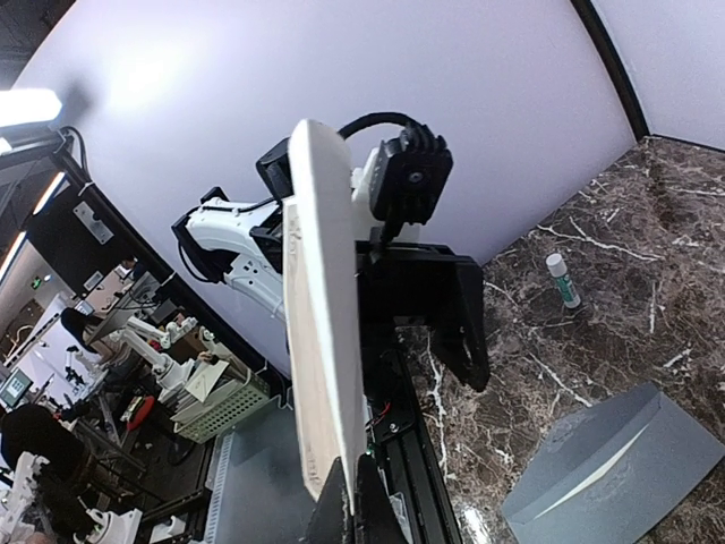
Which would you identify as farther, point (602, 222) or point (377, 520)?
point (602, 222)

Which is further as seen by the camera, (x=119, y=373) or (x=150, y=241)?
(x=119, y=373)

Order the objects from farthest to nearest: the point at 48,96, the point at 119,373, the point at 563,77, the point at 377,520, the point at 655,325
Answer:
1. the point at 119,373
2. the point at 563,77
3. the point at 48,96
4. the point at 655,325
5. the point at 377,520

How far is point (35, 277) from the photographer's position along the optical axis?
439.8 centimetres

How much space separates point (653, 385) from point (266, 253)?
44.3cm

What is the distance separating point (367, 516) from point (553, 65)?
82.9 cm

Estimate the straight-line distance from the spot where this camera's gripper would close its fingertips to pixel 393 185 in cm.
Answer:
14.6

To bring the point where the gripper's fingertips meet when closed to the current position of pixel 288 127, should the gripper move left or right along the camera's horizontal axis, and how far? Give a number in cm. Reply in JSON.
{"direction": "left", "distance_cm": 11.2}

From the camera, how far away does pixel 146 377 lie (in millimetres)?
2990

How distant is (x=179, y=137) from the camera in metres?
0.630

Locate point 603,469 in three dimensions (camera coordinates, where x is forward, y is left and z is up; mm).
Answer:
(305, -257, -201)

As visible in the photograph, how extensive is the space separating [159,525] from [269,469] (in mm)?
370

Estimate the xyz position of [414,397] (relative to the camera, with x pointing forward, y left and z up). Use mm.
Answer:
(583, -97, -195)

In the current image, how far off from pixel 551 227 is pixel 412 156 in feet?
1.951

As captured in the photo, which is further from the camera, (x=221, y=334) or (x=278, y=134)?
(x=221, y=334)

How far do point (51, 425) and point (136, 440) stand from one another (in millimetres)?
1517

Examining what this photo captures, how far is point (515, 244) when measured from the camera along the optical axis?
2.320 feet

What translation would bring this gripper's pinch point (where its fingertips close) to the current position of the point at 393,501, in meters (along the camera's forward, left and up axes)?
(0.351, -0.054, -0.246)

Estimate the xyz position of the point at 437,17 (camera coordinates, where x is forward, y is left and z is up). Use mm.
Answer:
(581, -154, 456)

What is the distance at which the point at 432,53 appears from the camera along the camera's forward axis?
23.96 inches

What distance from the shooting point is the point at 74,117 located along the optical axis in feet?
1.906

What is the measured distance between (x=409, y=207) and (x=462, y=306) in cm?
6.4

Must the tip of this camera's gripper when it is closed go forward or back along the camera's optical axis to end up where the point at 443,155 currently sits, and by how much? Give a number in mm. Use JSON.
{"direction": "forward", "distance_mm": 94}

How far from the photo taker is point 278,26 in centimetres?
56.9

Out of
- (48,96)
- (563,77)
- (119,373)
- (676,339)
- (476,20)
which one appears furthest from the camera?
(119,373)

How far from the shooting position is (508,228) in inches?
29.56

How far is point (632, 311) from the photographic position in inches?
16.46
